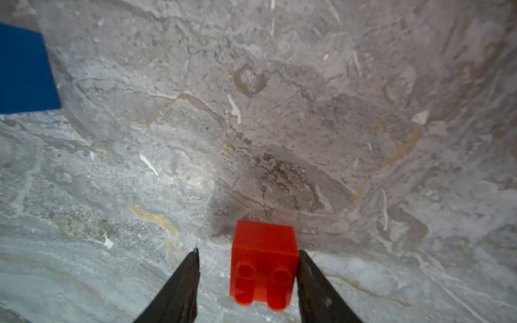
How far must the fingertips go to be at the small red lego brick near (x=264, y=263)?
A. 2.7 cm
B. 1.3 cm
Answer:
B.
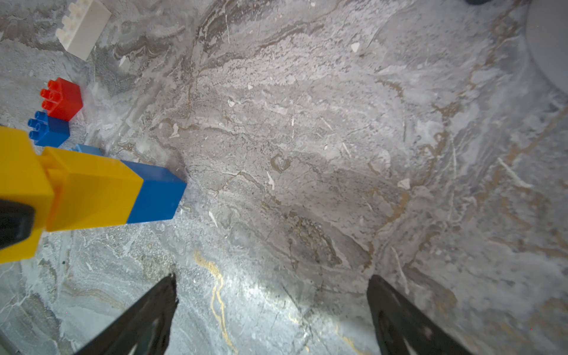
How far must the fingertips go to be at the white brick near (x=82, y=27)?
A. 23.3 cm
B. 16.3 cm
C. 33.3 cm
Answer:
C.
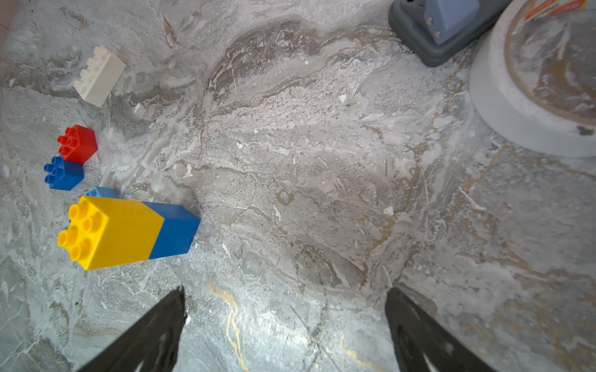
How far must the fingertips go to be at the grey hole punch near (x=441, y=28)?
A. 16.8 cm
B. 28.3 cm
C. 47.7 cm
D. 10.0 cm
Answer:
A.
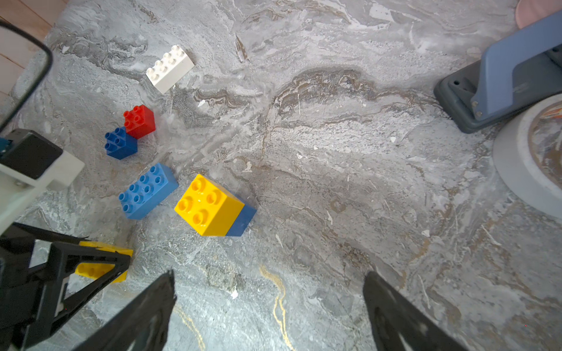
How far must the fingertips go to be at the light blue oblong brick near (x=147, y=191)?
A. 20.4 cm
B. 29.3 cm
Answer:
A.
